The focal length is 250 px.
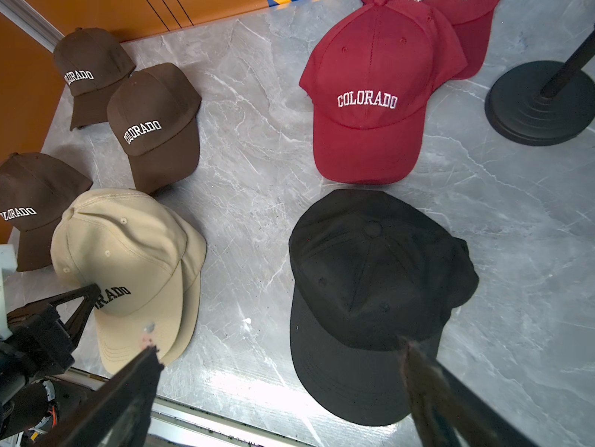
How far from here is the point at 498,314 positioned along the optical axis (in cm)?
31.5

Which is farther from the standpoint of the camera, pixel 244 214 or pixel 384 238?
pixel 244 214

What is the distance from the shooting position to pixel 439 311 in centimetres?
24.8

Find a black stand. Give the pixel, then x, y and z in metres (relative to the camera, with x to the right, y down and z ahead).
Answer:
[542, 104], at (0.313, -0.143, 0.340)

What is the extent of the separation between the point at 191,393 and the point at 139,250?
21.4 cm

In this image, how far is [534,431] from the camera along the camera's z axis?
0.284 metres

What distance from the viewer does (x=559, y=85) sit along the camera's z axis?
32.0 cm

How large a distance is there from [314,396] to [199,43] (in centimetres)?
68.5

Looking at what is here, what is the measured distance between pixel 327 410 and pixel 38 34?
104.3 centimetres

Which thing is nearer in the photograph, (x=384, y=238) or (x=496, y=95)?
(x=384, y=238)

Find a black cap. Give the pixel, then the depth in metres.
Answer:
(369,278), 0.253 metres

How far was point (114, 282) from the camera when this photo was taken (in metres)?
0.348

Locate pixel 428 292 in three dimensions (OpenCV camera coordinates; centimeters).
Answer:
(11.6, 5.7, 23.4)

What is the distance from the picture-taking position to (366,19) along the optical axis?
323 millimetres

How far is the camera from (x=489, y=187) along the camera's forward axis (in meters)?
0.350

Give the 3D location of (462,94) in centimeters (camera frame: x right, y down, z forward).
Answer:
(24.5, -18.1, 38.9)

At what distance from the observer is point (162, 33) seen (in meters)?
0.599

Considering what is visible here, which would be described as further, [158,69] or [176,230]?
[158,69]

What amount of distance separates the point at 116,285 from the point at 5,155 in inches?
21.41
